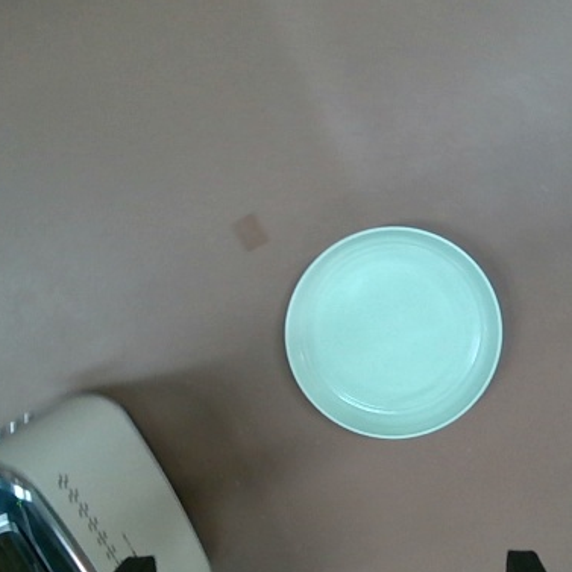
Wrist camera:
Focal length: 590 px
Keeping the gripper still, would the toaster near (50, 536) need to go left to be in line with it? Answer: no
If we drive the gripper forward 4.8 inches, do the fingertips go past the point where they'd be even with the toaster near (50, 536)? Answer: no
